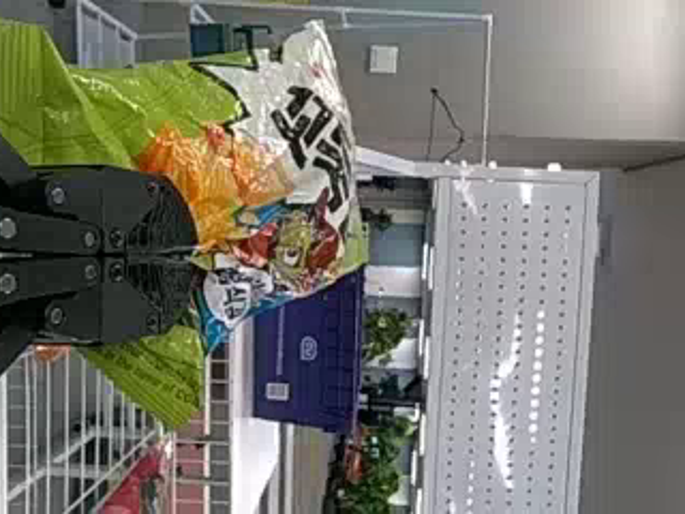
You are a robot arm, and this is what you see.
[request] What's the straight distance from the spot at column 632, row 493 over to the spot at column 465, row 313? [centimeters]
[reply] 274.2 centimeters
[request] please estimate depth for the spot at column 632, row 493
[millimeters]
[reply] 2521 millimeters
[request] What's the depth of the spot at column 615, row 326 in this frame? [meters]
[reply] 2.803 meters
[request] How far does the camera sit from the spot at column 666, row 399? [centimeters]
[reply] 228.3 centimeters
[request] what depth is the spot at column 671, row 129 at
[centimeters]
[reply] 204.0 centimeters
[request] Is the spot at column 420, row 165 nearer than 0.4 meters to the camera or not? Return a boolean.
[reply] False
